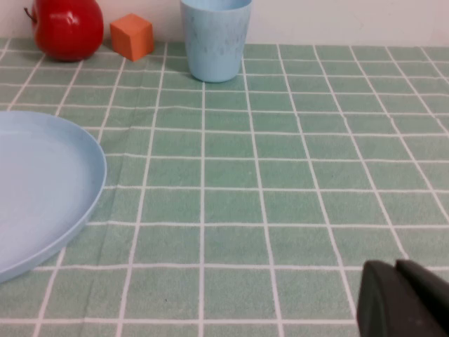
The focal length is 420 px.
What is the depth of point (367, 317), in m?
0.108
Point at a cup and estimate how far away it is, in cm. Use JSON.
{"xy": [215, 24], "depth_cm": 44.6}
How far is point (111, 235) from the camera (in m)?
0.313
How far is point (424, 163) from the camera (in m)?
0.408
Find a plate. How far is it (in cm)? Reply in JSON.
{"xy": [52, 161], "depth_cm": 37.2}
